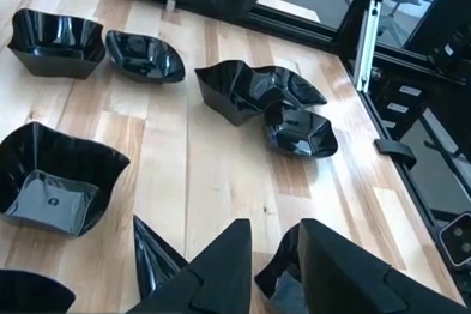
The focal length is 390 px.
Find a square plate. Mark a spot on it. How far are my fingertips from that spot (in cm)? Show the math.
Where the fingertips would meet: pixel (278, 239), depth ≈ 11.0 cm
Square plate: pixel (46, 180), depth ≈ 31.2 cm
Ahead = object depth − fingertip depth = 31.2 − 11.0 = 20.2 cm
Right of the fingertips ≈ -16.8 cm
Down from the fingertips ≈ -1.2 cm
Distance = √(ahead² + right² + down²) = √(20.2² + (-16.8)² + (-1.2)²) = 26.3 cm
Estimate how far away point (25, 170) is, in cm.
30.2
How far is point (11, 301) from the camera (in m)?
0.224
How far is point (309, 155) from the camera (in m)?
0.432
